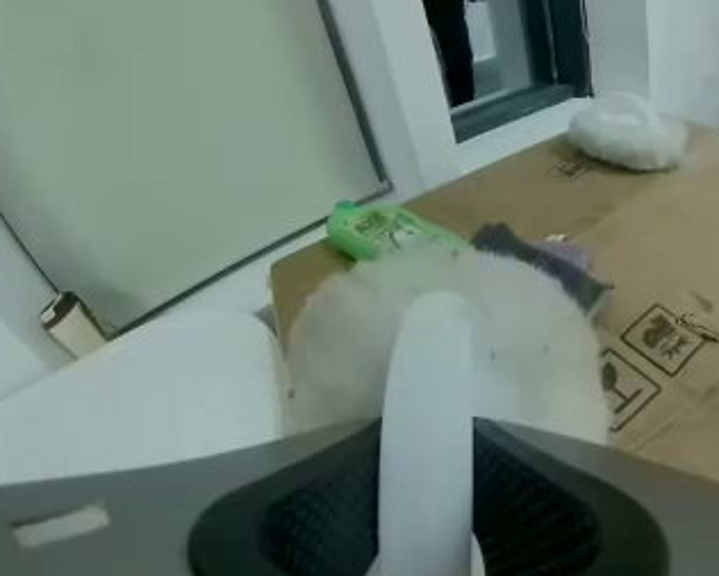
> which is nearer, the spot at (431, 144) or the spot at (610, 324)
the spot at (610, 324)
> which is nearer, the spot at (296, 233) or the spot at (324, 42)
the spot at (324, 42)
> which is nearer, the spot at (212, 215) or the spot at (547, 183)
the spot at (547, 183)
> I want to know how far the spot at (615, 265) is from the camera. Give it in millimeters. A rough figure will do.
271 mm
